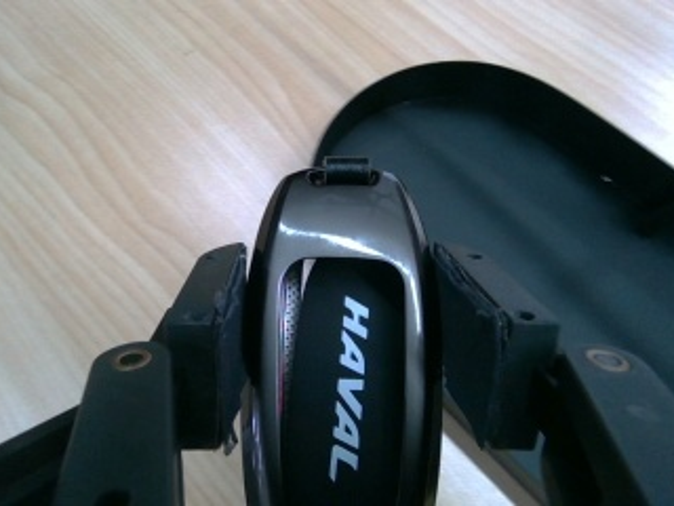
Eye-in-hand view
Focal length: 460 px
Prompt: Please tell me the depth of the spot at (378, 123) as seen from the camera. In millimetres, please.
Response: 262 millimetres

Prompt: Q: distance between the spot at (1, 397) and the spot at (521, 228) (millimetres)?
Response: 271 millimetres

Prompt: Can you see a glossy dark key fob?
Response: Yes

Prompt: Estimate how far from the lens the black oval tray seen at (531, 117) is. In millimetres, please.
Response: 260 millimetres

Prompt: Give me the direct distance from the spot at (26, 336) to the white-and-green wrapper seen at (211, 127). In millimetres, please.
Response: White-and-green wrapper not found

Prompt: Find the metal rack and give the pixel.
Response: Not visible

